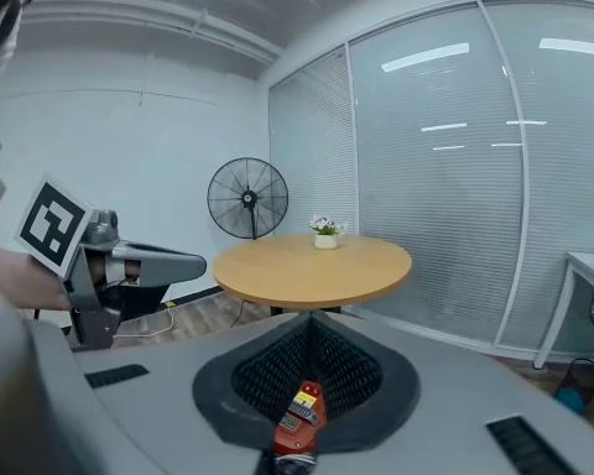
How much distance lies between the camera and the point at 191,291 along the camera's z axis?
6.122 ft

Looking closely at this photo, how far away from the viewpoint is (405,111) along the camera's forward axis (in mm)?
946

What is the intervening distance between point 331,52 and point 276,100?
81.0cm

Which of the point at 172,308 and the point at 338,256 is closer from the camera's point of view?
the point at 338,256

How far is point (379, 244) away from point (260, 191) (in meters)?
1.261

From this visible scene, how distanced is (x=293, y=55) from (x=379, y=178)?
169.3 cm

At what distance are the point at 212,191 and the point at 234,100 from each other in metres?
1.135

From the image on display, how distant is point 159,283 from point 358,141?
145.2 cm

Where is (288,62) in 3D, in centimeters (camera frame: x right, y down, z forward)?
(-12.6, -189.8, 153.8)

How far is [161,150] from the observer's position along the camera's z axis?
4.793 ft

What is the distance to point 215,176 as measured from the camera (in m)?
1.684

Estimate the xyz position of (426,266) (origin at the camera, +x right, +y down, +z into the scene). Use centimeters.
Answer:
(85.4, 20.8, 107.2)

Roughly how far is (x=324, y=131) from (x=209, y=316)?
1.966m

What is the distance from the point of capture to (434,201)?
0.958m

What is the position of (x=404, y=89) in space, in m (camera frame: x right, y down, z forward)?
(0.705, -0.984, 0.901)

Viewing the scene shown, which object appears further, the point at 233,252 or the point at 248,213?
the point at 248,213

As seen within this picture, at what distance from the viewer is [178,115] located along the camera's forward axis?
58.36 inches

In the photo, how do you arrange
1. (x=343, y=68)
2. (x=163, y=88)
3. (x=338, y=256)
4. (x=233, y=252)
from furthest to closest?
(x=163, y=88) > (x=343, y=68) > (x=233, y=252) > (x=338, y=256)

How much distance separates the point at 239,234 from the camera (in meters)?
1.841

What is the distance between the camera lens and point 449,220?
0.916 meters

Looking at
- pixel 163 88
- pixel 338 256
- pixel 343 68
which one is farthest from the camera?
pixel 163 88

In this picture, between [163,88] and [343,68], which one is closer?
[343,68]

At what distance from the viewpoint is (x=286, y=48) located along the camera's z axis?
151.4 centimetres
